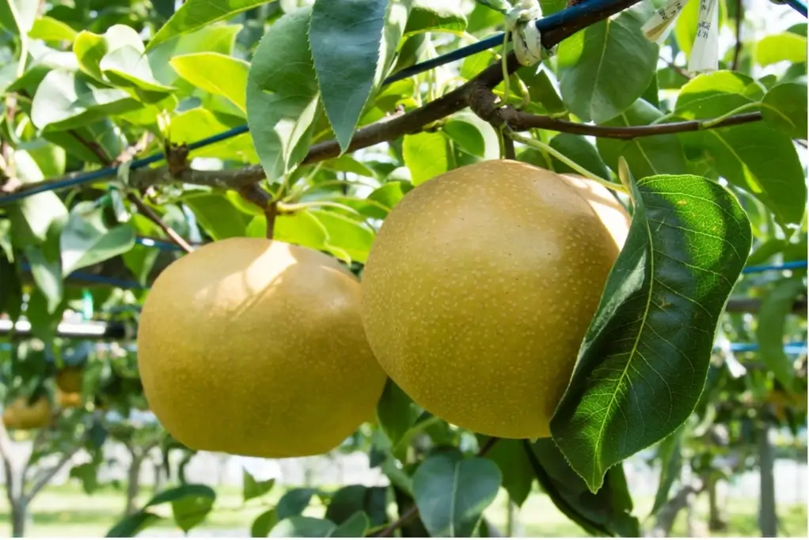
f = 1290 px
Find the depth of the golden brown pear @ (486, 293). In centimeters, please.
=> The golden brown pear @ (486, 293) sits about 41.7 centimeters away.
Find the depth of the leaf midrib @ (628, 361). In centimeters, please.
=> The leaf midrib @ (628, 361) sits about 40.6 centimeters away.
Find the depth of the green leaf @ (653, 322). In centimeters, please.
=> The green leaf @ (653, 322) sits about 40.4 centimeters away.
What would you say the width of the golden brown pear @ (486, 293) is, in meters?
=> 0.089 meters wide.
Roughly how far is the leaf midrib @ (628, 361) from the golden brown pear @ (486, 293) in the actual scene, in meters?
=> 0.050 meters or so.
